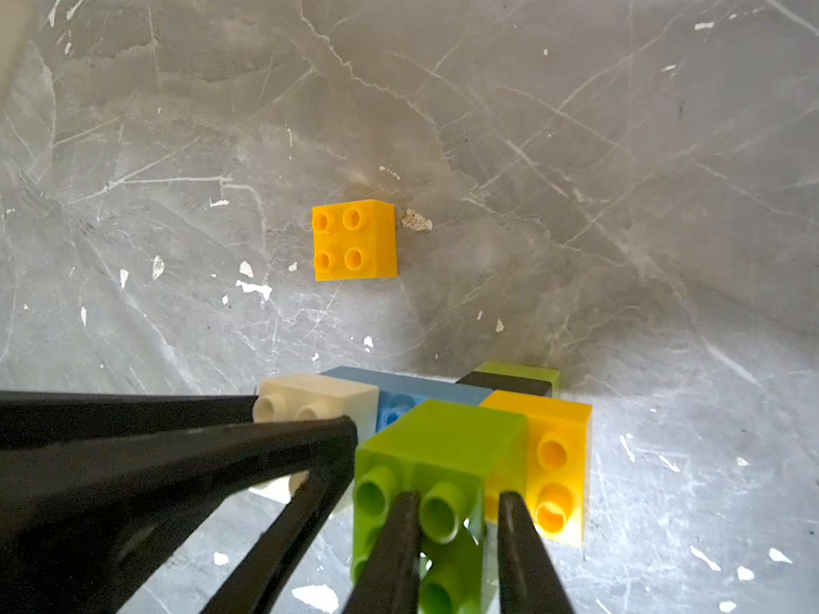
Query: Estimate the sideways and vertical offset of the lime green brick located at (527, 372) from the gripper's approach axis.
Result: You'd move 2.6 cm to the right and 2.1 cm down.
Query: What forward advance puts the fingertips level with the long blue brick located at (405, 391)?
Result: 4.2 cm from the fingertips.
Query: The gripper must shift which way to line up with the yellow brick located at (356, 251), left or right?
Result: From what I can see, left.
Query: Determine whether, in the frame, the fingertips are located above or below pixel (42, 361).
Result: In the frame, the fingertips are below pixel (42, 361).
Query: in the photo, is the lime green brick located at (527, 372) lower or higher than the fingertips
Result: The lime green brick located at (527, 372) is higher in the photo.
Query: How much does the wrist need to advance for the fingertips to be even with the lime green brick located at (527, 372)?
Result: 6.9 cm more.
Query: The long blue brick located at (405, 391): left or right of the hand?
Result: My answer: left.
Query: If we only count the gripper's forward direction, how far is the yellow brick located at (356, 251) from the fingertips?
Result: 9.8 cm more.
